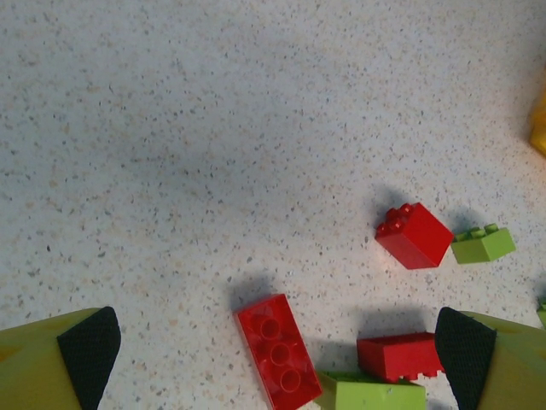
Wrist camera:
| pre-approach end effector alignment for the flat red brick | right: 0.0 centimeters, down: 9.9 centimeters |
| axial distance tip to the flat red brick | 6.7 centimeters |
